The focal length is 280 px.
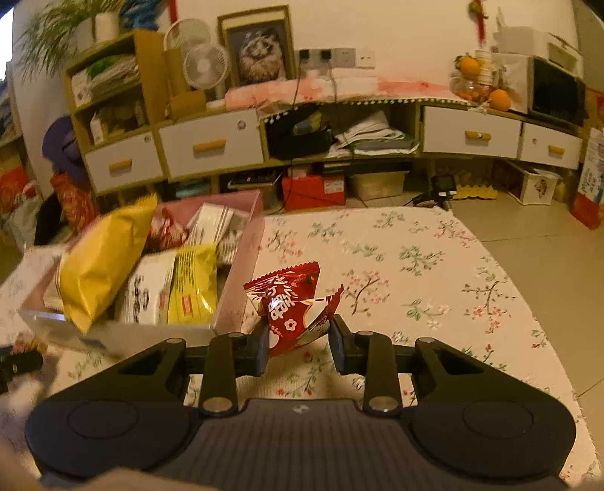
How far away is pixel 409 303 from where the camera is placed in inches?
8.55

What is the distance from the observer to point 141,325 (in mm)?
158

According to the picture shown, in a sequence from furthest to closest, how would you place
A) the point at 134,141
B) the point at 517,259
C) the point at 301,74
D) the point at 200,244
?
1. the point at 301,74
2. the point at 134,141
3. the point at 517,259
4. the point at 200,244

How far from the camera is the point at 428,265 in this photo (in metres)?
0.252

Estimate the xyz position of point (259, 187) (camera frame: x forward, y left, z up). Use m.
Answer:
(1.018, 0.147, 0.256)

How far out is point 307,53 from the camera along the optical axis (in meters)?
0.908

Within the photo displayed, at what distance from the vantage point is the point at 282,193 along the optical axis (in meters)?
1.009

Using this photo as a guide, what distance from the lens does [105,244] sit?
17.0cm

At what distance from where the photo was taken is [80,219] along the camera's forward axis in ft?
3.513

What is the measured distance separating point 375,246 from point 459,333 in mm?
131

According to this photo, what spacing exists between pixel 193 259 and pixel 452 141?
38.58 inches

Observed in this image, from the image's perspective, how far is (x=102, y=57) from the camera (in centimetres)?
66.5

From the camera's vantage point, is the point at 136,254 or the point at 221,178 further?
the point at 221,178

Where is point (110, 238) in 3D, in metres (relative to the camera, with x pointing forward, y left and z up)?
(0.174, 0.139, 0.013)

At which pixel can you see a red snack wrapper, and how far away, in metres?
(291, 307), 0.131 metres

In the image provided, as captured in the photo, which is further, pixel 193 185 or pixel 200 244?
pixel 193 185

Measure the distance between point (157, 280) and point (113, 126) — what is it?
44.22 inches

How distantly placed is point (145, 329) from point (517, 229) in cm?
114.5
